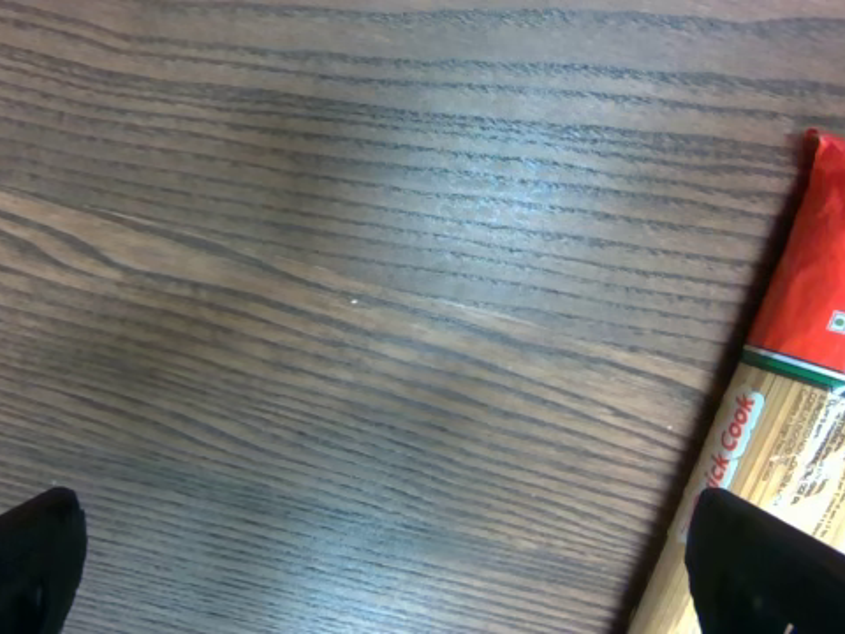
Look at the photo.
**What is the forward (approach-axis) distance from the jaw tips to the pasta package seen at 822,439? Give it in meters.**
0.062 meters

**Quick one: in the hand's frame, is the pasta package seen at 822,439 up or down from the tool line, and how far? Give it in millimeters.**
31 millimeters down

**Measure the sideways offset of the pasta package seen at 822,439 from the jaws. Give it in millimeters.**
130 millimeters right

